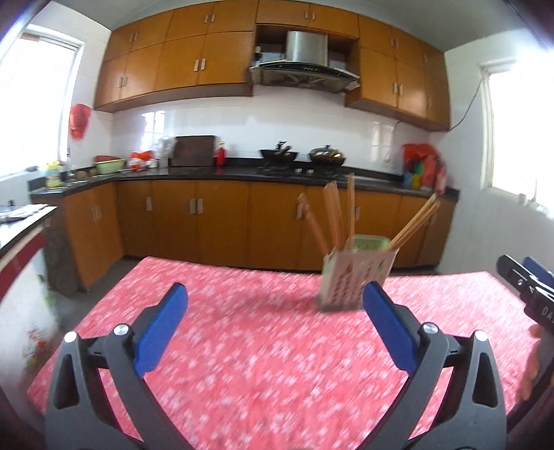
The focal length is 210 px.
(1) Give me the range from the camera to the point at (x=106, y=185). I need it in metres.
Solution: Approximately 1.24 m
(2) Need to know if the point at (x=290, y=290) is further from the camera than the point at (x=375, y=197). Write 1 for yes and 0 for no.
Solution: 0
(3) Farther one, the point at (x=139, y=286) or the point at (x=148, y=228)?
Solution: The point at (x=148, y=228)
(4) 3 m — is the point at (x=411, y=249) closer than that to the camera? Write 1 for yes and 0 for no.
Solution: 1
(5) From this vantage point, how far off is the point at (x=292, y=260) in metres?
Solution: Approximately 1.63 m
